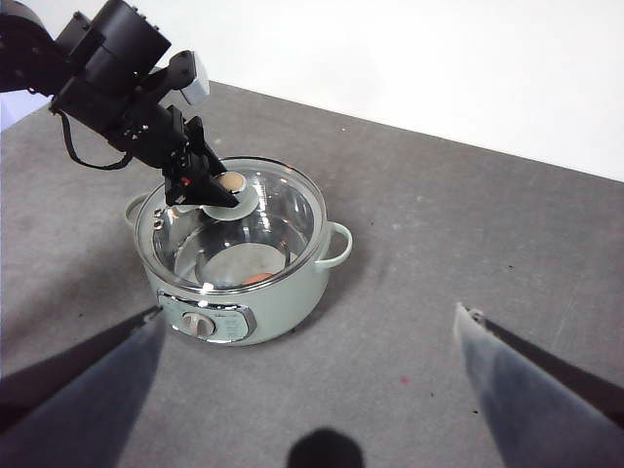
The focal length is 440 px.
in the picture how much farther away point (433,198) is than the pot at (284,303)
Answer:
The additional distance from the camera to point (433,198), beyond the pot at (284,303), is 24.7 cm.
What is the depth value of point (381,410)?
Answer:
Measured from the camera, point (381,410) is 52.9 cm away.
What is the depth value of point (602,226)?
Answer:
Point (602,226) appears at a camera distance of 72.5 cm.
